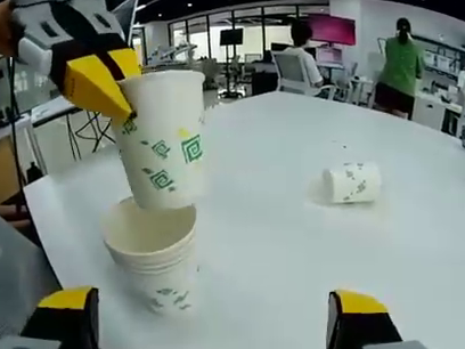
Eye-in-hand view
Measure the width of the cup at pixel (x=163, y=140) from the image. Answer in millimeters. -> 53 millimeters
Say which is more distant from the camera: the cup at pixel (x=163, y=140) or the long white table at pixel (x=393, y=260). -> the long white table
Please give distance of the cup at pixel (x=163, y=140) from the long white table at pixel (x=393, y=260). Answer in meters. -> 0.294 meters
